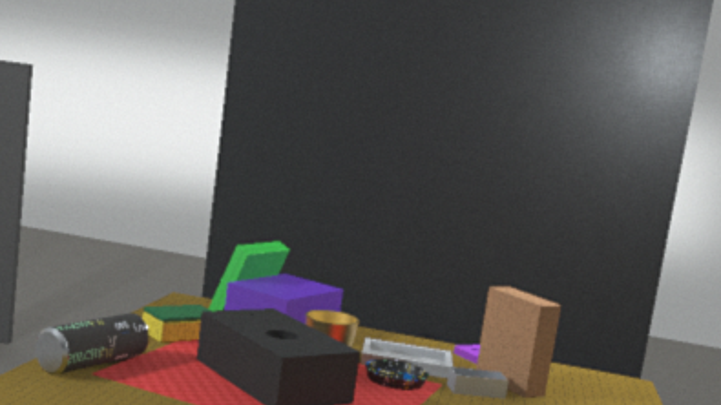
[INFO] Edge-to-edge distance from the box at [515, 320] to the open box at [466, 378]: 1.4 centimetres
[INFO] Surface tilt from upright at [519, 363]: 0°
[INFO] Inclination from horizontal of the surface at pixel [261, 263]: 69°
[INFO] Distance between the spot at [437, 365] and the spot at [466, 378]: 6.7 centimetres
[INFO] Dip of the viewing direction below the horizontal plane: 6°
